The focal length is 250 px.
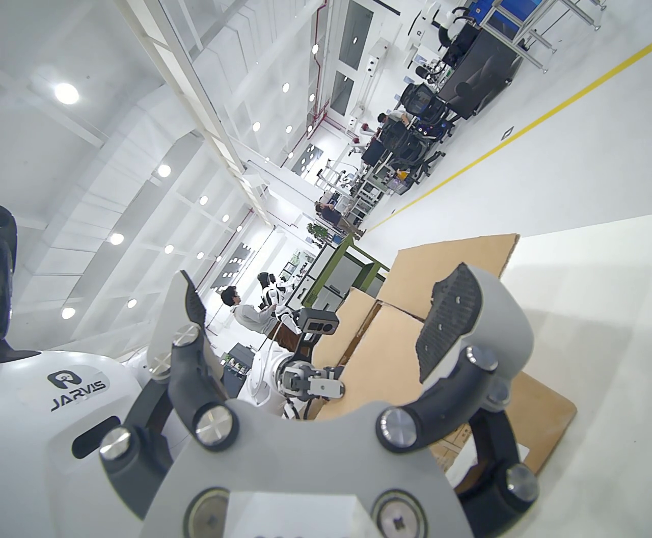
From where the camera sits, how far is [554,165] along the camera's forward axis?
130.1cm

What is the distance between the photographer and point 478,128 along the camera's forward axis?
117.68 inches

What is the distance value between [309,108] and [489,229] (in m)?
5.651

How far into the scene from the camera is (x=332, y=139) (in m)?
5.740

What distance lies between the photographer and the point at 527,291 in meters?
0.376

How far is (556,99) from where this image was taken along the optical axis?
1.597 meters

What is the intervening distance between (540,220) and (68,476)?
5.978 feet

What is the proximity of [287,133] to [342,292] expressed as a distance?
5.216 metres

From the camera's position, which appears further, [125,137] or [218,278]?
[218,278]

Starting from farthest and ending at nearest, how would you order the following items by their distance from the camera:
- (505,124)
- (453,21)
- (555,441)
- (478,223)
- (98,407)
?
(453,21)
(505,124)
(478,223)
(98,407)
(555,441)

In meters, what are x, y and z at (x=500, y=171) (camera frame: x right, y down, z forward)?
(1.541, -0.734, 1.879)

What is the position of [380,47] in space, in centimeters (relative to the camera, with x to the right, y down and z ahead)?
(149.0, -462.7, 497.3)

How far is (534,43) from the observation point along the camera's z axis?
250.2 centimetres

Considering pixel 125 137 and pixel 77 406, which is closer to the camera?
pixel 77 406

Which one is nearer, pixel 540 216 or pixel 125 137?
pixel 540 216

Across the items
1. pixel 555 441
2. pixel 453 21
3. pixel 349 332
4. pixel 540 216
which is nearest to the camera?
pixel 555 441

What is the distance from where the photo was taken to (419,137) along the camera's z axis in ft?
13.503

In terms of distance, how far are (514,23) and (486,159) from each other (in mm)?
1722

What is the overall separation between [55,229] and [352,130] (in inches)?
224.56

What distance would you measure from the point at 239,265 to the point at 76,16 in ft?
16.124

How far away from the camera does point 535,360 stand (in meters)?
0.308

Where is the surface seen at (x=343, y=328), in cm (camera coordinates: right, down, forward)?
(7.3, 16.7, 60.3)

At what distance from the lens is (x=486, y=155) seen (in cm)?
231.3
